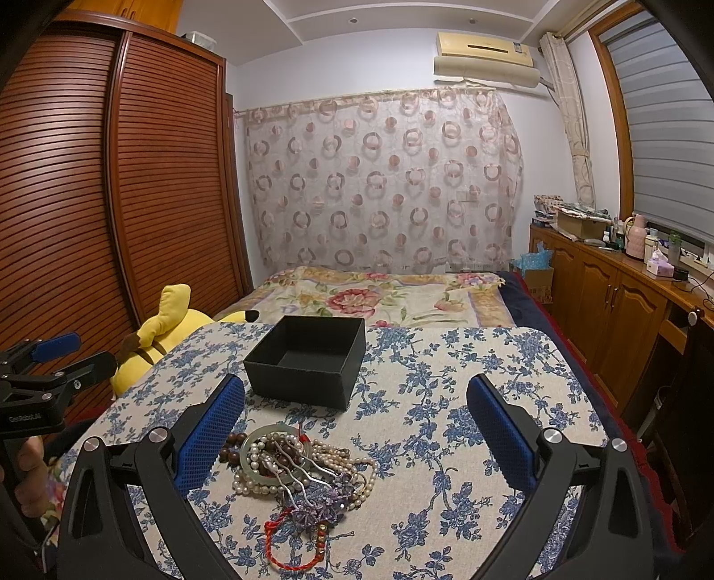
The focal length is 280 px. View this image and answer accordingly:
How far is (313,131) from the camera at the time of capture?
1.930 m

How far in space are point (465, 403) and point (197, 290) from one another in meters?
1.205

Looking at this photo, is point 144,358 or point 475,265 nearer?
point 144,358

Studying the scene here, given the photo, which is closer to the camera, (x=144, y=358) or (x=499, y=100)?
(x=144, y=358)

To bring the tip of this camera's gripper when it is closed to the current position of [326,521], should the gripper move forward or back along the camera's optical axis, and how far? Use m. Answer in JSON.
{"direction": "forward", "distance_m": 0.039}

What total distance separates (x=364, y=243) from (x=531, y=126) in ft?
5.914

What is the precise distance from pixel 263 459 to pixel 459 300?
114.5 centimetres

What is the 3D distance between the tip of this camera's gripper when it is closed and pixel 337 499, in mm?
135

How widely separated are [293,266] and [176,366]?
2.069 metres

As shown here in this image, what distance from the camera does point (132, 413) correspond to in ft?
0.931

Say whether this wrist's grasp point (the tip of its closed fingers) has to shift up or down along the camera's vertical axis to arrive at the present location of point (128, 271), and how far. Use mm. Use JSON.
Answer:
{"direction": "up", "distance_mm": 139}

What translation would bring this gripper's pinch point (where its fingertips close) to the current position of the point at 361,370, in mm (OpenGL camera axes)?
(7, -61, -246)

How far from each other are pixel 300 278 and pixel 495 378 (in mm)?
1320

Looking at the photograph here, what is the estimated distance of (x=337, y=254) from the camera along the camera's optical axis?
2309 mm

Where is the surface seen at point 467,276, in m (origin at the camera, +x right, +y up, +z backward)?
(0.630, 0.139, -1.455)

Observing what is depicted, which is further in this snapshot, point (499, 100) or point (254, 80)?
point (254, 80)

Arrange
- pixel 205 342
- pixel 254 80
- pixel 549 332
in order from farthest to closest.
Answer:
pixel 254 80, pixel 549 332, pixel 205 342

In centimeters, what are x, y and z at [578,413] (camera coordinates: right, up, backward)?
(26.9, -13.6, -23.0)

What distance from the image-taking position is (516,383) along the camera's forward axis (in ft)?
1.000

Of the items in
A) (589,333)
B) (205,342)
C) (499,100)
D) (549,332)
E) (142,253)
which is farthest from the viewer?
(499,100)

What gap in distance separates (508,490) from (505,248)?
7.203ft

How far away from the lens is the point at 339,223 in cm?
220.1

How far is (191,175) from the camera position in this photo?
1.008m

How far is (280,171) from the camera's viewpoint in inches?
82.56

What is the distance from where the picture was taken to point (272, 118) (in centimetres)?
191.3

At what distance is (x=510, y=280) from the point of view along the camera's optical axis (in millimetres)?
1327

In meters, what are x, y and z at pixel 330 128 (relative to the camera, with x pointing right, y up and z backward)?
(-0.206, 1.392, -1.906)
